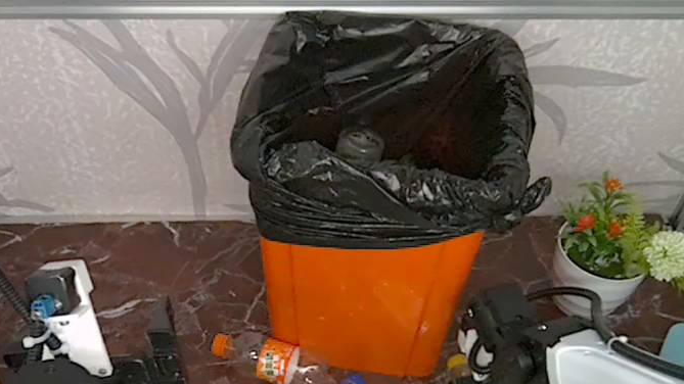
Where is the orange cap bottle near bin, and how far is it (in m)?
(281, 364), 0.992 m
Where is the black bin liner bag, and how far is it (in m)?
(367, 132), 1.038 m
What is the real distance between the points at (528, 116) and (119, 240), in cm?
67.9
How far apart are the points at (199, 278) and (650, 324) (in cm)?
67.0
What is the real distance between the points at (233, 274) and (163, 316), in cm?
53.5
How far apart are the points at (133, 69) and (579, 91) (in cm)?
64.4
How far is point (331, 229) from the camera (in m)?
0.81
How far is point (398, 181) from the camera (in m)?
0.73
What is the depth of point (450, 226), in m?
0.76
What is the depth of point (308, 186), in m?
0.75
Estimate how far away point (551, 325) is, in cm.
73.9
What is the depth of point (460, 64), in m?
0.93
